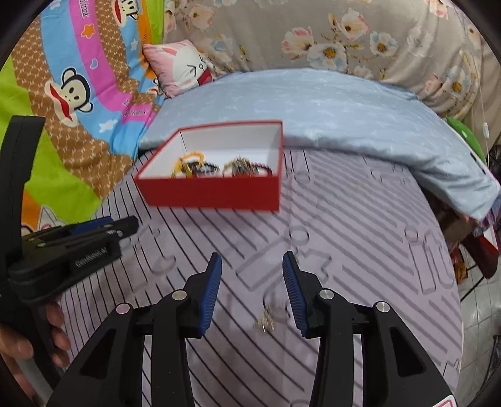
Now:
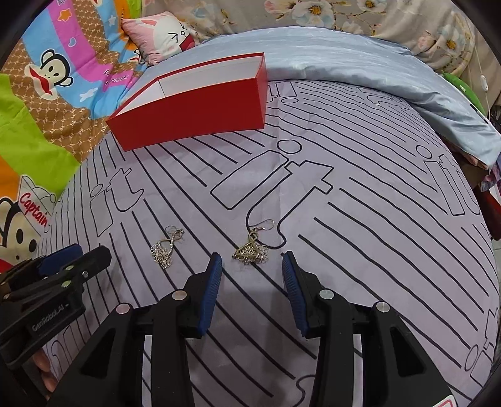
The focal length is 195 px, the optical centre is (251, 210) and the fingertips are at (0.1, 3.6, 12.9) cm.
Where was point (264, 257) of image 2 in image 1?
[274, 326]
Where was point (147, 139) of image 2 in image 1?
[172, 203]
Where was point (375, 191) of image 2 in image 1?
[361, 277]
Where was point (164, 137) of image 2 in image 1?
[189, 202]
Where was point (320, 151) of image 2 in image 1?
[323, 243]
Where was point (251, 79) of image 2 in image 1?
[273, 176]
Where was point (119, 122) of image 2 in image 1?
[145, 184]
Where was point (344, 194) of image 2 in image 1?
[335, 283]
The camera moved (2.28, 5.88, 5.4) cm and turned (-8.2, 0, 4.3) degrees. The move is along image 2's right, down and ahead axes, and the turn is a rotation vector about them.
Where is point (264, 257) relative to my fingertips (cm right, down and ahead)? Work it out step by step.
Same point in image 1: (274, 326)
Lens distortion: too large to triangulate
Depth ≈ 13.2 cm
Right of the camera = (x − centre x) × depth / focal length = (264 − 251) × 13.2 / 195 = 0.9 cm
Down from the camera = (y − centre y) × depth / focal length = (257 − 210) × 13.2 / 195 = 3.2 cm
Offset = (right, down, depth) − fingertips = (0.9, 3.2, 13.2) − (0.1, 3.6, 12.9) = (0.8, -0.4, 0.3) cm
Between the fingers? yes
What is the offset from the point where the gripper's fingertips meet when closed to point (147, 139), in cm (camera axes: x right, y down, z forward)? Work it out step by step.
Same point in image 1: (172, 203)
Lens distortion: too large to triangulate
Depth ≈ 23.8 cm
Right of the camera ≈ -15.1 cm
Down from the camera ≈ -10.2 cm
Offset = (right, down, depth) − fingertips = (-15.1, -10.2, 23.8) − (0.1, 3.6, 12.9) = (-15.2, -13.8, 10.9) cm
Between the fingers? no
